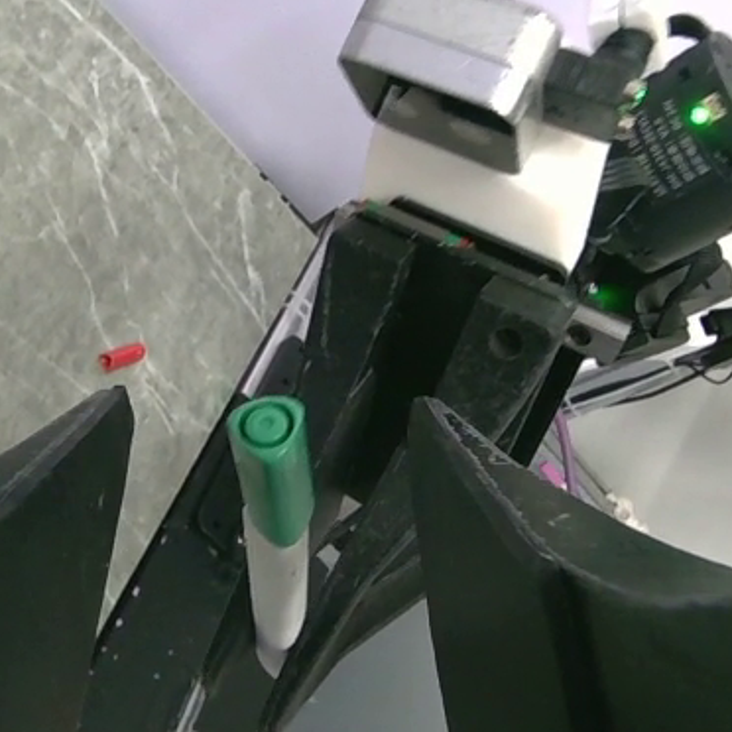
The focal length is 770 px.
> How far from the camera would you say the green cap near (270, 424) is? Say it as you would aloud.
five inches
